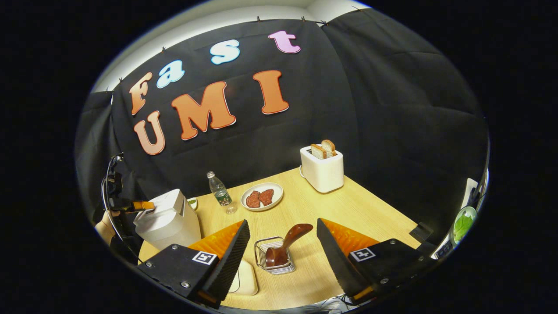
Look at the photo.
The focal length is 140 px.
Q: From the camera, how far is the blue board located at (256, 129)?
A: Can't see any blue board
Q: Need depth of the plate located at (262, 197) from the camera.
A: Approx. 60.5 centimetres
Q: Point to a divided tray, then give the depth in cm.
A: Divided tray not found
